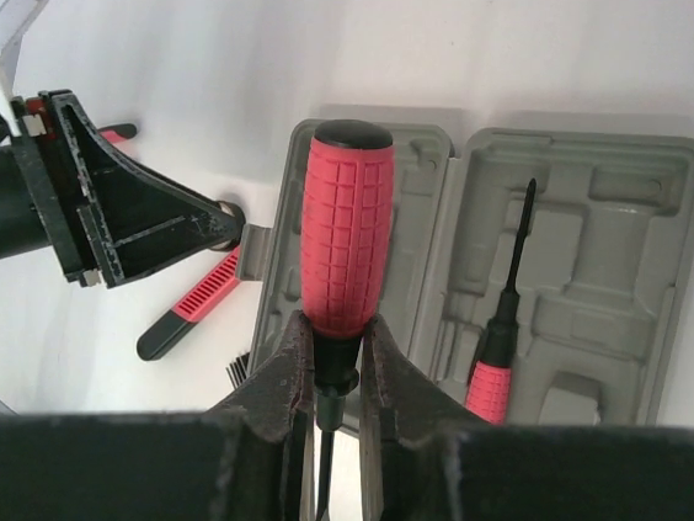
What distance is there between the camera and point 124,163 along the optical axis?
0.828ft

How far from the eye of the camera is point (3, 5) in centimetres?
21.2

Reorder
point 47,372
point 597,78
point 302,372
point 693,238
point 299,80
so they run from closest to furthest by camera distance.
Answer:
1. point 302,372
2. point 693,238
3. point 597,78
4. point 299,80
5. point 47,372

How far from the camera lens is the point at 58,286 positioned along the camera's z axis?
1.753 feet

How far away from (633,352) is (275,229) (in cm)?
23.7

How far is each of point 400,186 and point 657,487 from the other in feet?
0.980

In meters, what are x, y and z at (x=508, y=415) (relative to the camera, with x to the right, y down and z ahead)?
(0.092, 0.088, 0.270)

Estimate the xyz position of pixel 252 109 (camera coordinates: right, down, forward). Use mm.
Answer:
(-79, -126, 402)

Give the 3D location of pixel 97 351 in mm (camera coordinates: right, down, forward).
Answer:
(-256, 94, 489)

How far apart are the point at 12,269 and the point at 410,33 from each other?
21.61 inches

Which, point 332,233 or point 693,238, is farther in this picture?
point 693,238

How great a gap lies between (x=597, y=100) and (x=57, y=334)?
55.9 cm

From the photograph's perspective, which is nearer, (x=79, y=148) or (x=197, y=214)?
(x=79, y=148)

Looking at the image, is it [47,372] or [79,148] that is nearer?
[79,148]

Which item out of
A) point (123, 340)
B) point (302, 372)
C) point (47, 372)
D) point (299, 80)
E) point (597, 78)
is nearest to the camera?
point (302, 372)

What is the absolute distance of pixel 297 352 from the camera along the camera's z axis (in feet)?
0.348

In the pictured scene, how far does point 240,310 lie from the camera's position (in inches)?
15.50

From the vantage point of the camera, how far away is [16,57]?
2.027 feet

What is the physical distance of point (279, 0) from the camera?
1.299 feet

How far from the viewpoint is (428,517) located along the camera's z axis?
4.9cm

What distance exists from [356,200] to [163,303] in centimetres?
37.7

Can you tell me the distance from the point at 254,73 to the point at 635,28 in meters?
0.278

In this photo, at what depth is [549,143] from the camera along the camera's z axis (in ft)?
0.854
